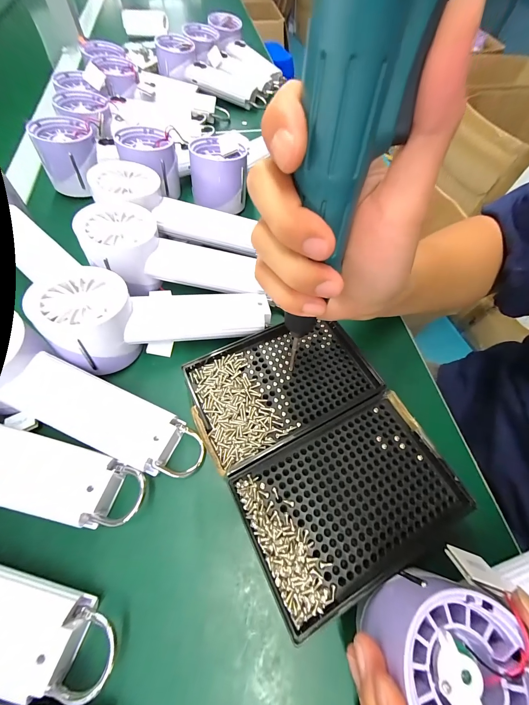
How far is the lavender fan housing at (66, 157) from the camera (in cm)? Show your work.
Opposite edges: (61, 116), (62, 195)
Real size ≈ 9.4 cm
Size in pixels = √((62 - 61)² + (195 - 116)²) = 79 px
Focal length ≈ 270 px
Depth = focal length · real size / size in pixels = 270 · 9.4 / 79 = 32.1 cm
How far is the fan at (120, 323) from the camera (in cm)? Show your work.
Opposite edges: (26, 290), (262, 329)
Real size ≈ 20.4 cm
Size in pixels = √((262 - 26)² + (329 - 290)²) = 239 px
Depth = focal length · real size / size in pixels = 270 · 20.4 / 239 = 23.0 cm
